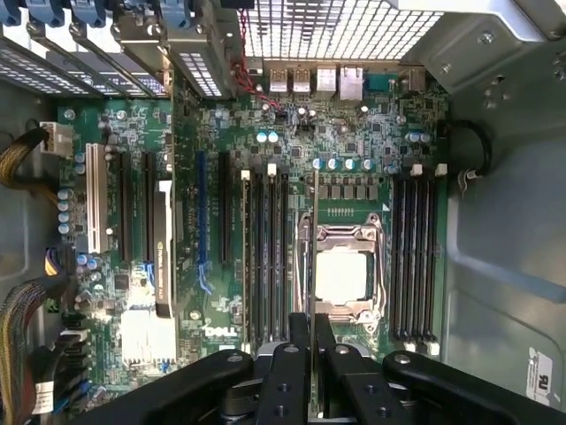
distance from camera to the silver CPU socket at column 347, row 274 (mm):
287
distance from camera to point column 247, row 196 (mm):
277
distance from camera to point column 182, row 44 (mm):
177
